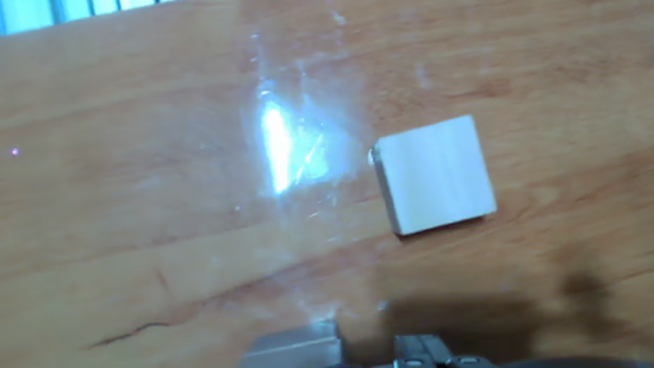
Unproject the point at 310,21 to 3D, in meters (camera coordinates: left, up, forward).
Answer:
(0.012, 0.113, 0.445)

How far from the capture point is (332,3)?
1.463 ft

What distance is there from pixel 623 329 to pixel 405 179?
19.2 cm

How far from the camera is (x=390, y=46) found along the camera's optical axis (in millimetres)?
444

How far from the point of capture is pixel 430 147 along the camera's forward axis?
381 mm

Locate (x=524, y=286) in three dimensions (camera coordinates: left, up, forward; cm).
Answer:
(-13.5, -7.0, 43.5)

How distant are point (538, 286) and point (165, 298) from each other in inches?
10.09

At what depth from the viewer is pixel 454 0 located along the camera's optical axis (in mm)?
446

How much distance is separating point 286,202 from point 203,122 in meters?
0.080

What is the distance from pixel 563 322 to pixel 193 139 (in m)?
0.283

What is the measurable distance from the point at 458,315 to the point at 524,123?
139 millimetres

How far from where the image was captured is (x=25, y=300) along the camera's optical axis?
43.6 cm

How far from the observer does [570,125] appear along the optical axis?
1.445ft

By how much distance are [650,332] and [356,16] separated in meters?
0.294

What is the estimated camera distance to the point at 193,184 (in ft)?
1.441

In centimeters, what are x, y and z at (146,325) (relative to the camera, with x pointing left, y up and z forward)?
(12.5, -9.8, 43.4)

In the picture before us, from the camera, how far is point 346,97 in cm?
44.2

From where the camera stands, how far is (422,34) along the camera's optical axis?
0.444m
